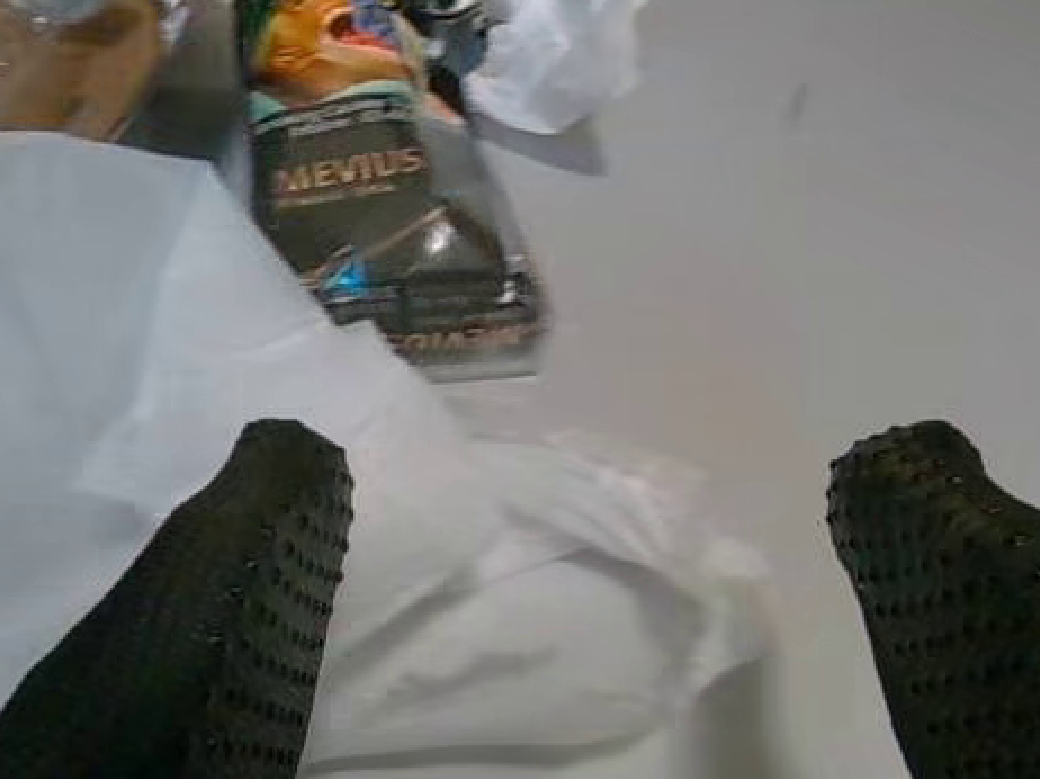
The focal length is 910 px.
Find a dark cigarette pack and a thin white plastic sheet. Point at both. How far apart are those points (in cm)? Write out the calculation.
Dark cigarette pack: pixel (372, 160), depth ≈ 17.3 cm
Thin white plastic sheet: pixel (149, 361), depth ≈ 12.4 cm
Difference across the image ≈ 4.6 cm
Depth difference = 17.3 − 12.4 = 4.9 cm
Straight-line distance = √(difference across the image² + depth difference²) = √(4.6² + 4.9²) = 6.7 cm
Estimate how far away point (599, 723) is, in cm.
13.4
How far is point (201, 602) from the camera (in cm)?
6.5
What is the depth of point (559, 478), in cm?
15.4
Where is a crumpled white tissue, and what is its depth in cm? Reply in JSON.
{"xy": [545, 3], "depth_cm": 23.1}
